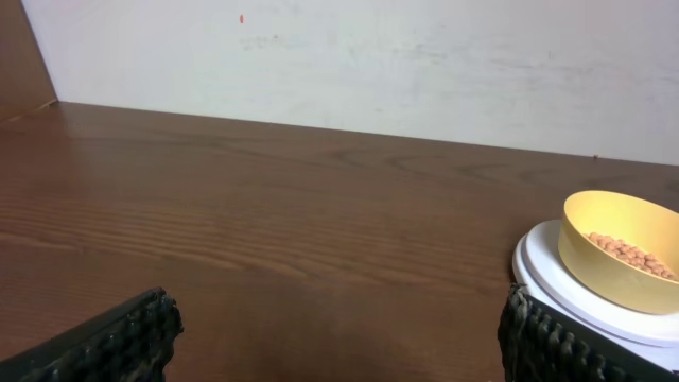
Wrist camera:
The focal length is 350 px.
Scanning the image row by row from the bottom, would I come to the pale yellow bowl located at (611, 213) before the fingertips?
no
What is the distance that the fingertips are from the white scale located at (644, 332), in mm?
293
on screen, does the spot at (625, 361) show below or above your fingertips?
below
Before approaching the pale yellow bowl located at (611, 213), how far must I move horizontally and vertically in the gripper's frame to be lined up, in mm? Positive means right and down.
[256, 89]
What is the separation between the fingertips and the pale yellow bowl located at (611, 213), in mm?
344
